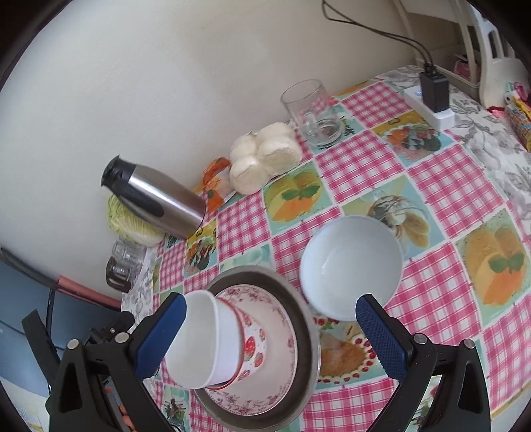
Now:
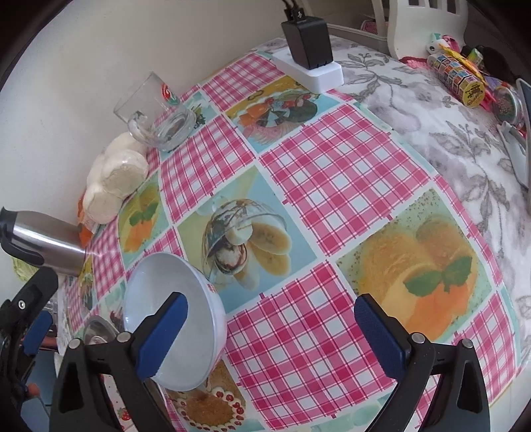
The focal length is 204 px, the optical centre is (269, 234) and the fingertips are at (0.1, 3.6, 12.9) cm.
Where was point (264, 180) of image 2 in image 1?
[412, 186]
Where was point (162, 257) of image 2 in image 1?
[357, 221]
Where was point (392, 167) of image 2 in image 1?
[484, 192]
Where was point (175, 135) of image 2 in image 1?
[330, 137]
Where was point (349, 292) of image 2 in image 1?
[461, 262]
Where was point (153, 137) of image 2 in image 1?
[319, 133]
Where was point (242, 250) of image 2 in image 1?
[398, 229]
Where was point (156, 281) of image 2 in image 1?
[342, 240]
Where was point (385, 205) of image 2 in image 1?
[480, 214]
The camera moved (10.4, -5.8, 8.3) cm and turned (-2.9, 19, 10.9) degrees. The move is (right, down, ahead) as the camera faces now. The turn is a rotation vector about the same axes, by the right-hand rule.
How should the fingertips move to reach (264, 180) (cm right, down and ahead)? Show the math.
In image 1: (412, 186)
Lens distortion: too large to triangulate
Estimated depth ≈ 19.3 cm
Right of the camera = (x - centre x) * depth / focal length = (264 - 269) * 19.3 / 204 = -0.5 cm
Down from the camera = (y - centre y) * depth / focal length = (180 - 234) * 19.3 / 204 = -5.1 cm
Offset = (right, down, depth) - fingertips = (-0.5, -5.1, 19.3) - (0.1, 3.6, 12.9) = (-0.6, -8.7, 6.4) cm
Between the fingers? no
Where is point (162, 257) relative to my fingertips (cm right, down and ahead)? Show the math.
In image 1: (357, 221)
Lens distortion: too large to triangulate
Estimated depth ≈ 15.0 cm
Right of the camera ≈ -8.7 cm
Down from the camera ≈ 1.9 cm
Offset = (right, down, depth) - fingertips = (-8.7, 1.9, 15.0) - (0.1, 3.6, 12.9) = (-8.8, -1.7, 2.1) cm
Between the fingers? no
